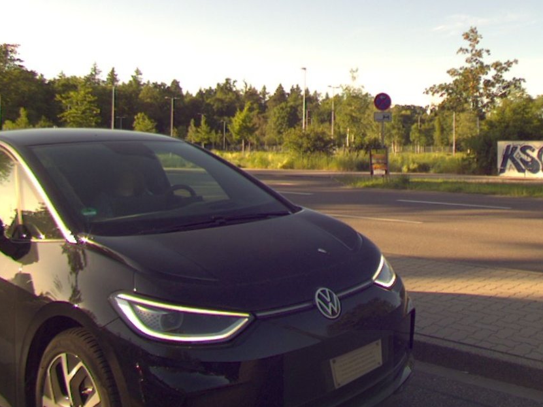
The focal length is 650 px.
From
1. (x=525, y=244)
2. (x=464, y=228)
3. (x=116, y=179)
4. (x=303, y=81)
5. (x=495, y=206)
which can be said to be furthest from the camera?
(x=303, y=81)

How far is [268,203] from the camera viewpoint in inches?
161

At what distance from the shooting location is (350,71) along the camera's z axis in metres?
54.4

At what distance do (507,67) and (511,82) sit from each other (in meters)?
0.71

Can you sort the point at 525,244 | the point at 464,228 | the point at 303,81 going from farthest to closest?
the point at 303,81 > the point at 464,228 > the point at 525,244

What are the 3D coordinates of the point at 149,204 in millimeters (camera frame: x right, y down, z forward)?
(-903, 1, 5015)

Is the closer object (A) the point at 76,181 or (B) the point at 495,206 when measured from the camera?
(A) the point at 76,181

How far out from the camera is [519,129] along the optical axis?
86.9 ft

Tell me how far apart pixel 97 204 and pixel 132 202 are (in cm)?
27

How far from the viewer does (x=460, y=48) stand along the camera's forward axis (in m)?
28.0

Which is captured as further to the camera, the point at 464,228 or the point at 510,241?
the point at 464,228

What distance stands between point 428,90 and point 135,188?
2535 centimetres

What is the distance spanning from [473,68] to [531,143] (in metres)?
4.99

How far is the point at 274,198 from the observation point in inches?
164

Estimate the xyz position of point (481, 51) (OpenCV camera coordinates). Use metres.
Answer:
(9.38, -6.55, 27.93)

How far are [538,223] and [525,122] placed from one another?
17036 mm

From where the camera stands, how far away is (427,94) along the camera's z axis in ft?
93.6

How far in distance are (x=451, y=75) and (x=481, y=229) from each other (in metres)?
19.2

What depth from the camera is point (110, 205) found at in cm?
462

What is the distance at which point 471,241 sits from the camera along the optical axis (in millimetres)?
9227

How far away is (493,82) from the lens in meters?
27.0

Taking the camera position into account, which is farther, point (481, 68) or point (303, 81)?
point (303, 81)

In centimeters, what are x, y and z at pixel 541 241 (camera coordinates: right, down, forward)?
(385, 53, 915)
